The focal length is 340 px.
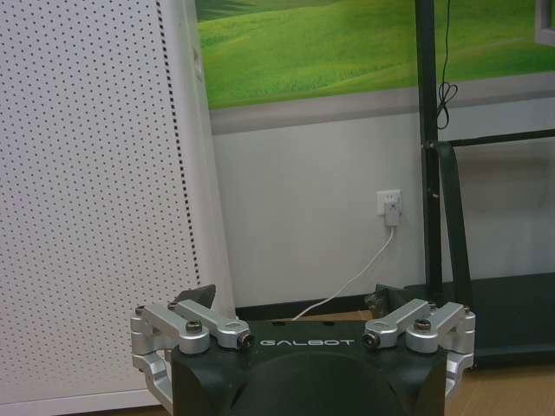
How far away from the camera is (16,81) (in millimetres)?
667

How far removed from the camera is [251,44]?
1110mm

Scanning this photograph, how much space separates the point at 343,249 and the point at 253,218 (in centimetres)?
33.9

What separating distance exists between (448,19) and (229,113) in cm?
77.9

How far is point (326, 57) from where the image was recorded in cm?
111.8

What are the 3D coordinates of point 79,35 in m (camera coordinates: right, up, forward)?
(-0.385, 0.344, 0.656)

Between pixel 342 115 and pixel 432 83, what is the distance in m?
0.29

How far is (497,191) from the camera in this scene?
119.6cm

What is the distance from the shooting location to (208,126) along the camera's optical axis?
0.94 metres

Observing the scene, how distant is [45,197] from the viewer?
2.311 feet

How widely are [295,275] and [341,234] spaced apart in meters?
0.22

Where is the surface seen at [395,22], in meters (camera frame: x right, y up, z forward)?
(0.380, 0.620, 1.102)

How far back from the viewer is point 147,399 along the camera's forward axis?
776 millimetres

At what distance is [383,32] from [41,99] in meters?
0.99

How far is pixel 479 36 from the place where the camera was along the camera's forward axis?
1.11 m

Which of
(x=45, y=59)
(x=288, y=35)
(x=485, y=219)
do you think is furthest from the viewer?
(x=485, y=219)

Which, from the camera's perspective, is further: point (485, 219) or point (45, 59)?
point (485, 219)

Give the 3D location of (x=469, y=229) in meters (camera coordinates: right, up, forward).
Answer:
(0.679, -0.058, 1.212)

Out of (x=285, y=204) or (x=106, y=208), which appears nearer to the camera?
(x=106, y=208)

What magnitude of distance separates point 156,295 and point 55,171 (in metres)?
0.33

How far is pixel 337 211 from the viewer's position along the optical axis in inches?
47.32

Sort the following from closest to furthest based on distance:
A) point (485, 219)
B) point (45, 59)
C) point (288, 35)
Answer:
point (45, 59) → point (288, 35) → point (485, 219)

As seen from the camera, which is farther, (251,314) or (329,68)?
(251,314)
